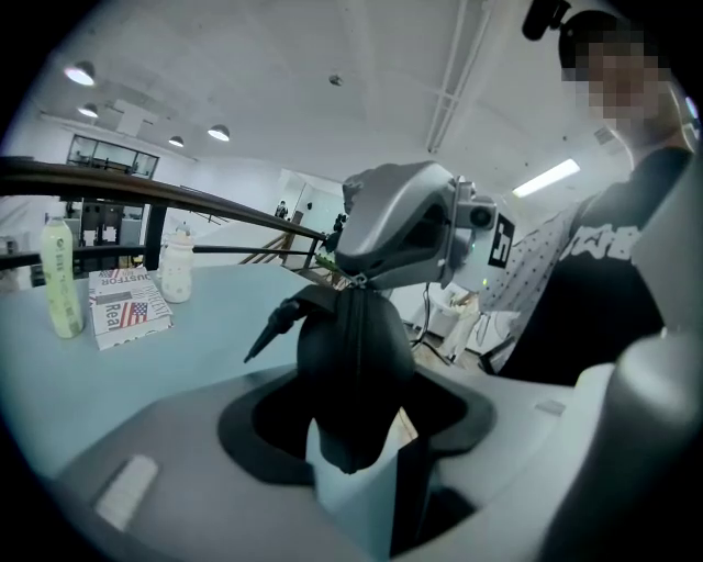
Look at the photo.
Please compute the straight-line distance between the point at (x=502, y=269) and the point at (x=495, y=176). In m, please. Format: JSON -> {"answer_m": 3.98}
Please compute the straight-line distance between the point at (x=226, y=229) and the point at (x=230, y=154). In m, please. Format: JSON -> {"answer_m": 3.97}
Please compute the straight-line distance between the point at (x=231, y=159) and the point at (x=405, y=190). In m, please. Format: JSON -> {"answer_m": 6.40}
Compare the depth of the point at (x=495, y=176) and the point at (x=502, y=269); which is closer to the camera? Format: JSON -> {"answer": "point at (x=502, y=269)"}
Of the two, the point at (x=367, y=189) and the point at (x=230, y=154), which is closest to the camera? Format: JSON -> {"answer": "point at (x=367, y=189)"}
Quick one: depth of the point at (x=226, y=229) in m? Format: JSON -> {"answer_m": 2.05}
